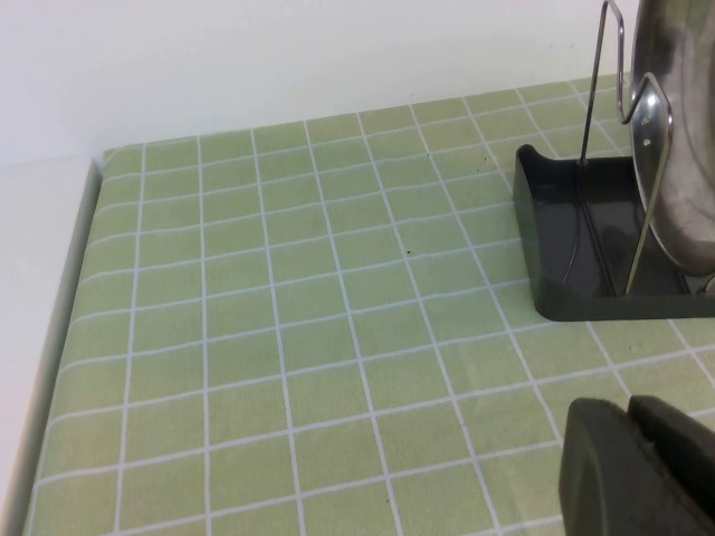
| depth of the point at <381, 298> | 46.1 centimeters |
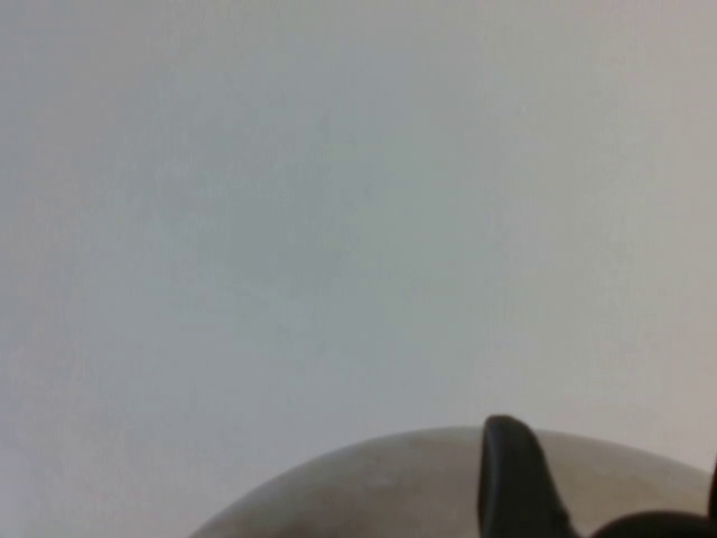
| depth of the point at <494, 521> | 8.4 centimeters |
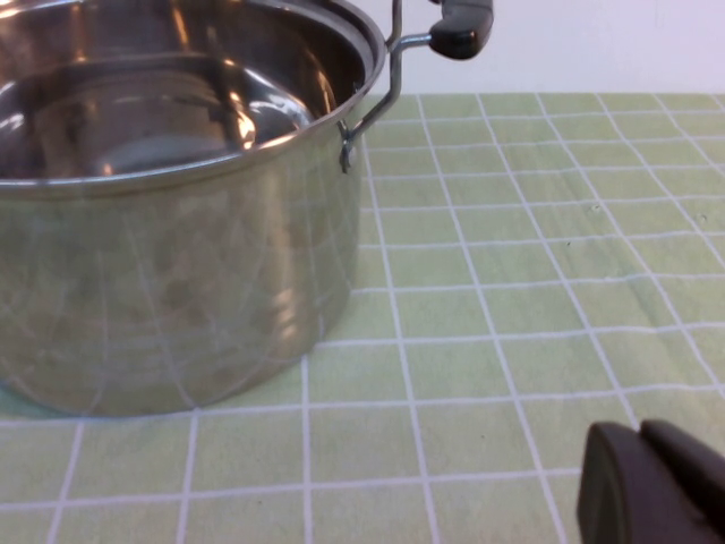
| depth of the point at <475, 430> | 30.6 centimeters |
